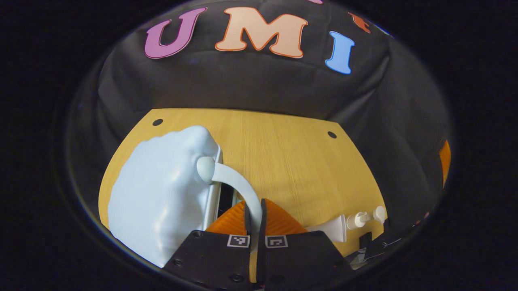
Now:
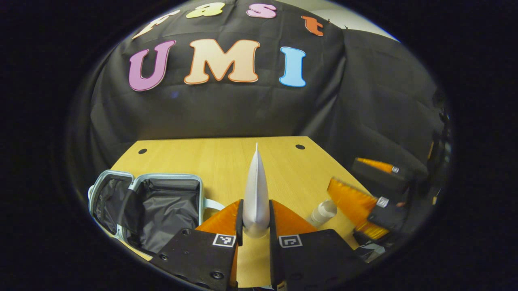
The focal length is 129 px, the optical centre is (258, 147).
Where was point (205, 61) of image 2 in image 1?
[243, 29]
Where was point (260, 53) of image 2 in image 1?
[307, 32]
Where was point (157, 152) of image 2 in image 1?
[175, 124]
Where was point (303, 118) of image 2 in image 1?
[339, 106]
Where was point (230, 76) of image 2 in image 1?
[271, 47]
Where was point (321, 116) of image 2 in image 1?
[356, 107]
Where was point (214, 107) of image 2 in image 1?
[248, 78]
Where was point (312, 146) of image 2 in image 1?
[343, 137]
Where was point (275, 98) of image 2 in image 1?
[317, 80]
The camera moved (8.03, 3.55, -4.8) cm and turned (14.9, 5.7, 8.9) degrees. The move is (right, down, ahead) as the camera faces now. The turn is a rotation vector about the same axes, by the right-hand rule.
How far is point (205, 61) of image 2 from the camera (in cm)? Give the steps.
In image 1: (243, 29)
Lens distortion: too large to triangulate
Depth by eye ≈ 41.3 cm
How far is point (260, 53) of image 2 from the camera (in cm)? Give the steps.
In image 1: (307, 32)
Lens distortion: too large to triangulate
Depth by eye ≈ 46.0 cm
